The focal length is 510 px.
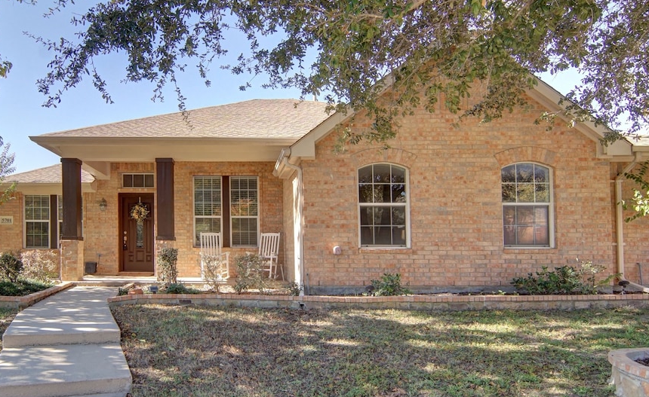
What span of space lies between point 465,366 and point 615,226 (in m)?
6.32

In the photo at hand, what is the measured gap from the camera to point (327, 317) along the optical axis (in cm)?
808

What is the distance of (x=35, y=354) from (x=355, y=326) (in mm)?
4209

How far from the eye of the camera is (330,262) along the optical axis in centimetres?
972

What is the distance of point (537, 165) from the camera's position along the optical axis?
10.1 metres

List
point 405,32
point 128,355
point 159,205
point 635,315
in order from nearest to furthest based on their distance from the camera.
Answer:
1. point 128,355
2. point 405,32
3. point 635,315
4. point 159,205

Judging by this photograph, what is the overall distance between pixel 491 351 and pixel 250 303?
13.5 ft

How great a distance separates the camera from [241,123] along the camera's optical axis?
1205 centimetres

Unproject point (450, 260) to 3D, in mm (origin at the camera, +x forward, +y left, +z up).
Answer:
(9838, -2413, -1181)

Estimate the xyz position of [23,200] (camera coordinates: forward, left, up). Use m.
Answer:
(13.98, 8.54, -0.07)

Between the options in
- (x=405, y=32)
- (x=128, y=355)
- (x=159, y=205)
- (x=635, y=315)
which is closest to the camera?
(x=128, y=355)

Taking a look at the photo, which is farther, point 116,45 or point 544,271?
point 544,271

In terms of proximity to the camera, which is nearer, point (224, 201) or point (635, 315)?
point (635, 315)

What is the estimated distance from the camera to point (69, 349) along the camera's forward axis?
6.10m

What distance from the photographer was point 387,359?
607 centimetres

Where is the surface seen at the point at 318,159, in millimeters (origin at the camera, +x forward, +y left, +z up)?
(9728, 115, 758)

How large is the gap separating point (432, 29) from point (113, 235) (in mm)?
10009

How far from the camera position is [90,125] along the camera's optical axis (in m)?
11.1

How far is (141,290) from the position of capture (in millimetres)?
9681

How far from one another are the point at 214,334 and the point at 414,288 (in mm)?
4274

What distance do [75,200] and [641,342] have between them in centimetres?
1062

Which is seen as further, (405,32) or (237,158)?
(237,158)

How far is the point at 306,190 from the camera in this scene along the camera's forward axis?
31.9 ft
